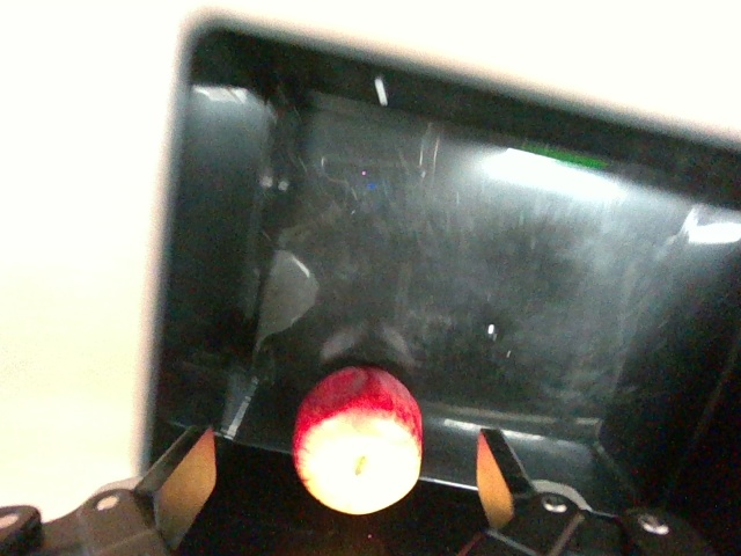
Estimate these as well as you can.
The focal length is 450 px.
[INFO] the box at pixel (219,174) depth: 7.6 in
[INFO] jaw alignment to the box at pixel (219,174): left: 2.2 in, then up: 4.2 in
